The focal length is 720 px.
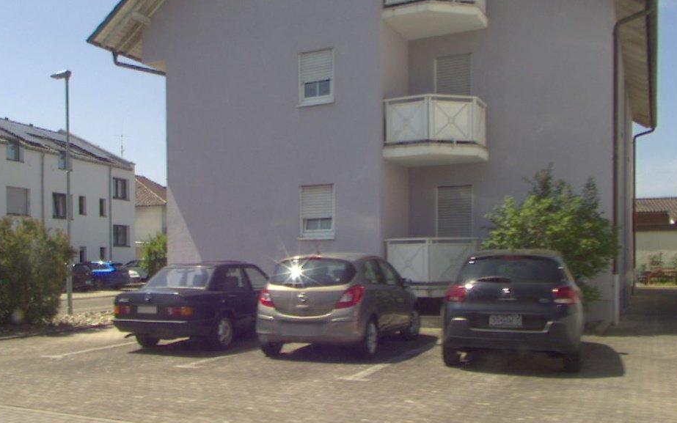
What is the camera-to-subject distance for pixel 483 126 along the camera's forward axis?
16530mm

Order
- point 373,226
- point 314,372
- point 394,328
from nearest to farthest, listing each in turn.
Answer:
point 314,372
point 394,328
point 373,226

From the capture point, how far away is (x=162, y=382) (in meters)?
8.26

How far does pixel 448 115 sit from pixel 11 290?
9610 mm

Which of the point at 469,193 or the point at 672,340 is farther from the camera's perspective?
the point at 469,193

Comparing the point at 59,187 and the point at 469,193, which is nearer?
the point at 469,193

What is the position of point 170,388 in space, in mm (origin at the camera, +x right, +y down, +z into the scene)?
(-1895, 1920, 7842)

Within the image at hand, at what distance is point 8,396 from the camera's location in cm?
733

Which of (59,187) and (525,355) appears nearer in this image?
(525,355)

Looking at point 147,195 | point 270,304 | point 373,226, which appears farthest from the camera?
point 147,195

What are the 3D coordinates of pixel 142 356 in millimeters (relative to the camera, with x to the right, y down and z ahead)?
(-2903, 2066, 10293)

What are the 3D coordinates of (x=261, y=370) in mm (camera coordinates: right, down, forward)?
(-1022, 2006, 9303)

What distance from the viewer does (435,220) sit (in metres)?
17.1

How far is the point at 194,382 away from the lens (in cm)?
832

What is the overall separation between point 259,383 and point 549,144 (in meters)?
10.2

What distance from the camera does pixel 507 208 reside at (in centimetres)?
1653

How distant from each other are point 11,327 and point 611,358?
11.0m

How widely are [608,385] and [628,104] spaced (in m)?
18.1

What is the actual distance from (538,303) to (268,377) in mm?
3373

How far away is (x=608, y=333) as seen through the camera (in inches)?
560

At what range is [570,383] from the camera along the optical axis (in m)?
8.69

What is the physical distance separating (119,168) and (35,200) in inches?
335

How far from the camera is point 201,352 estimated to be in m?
11.0
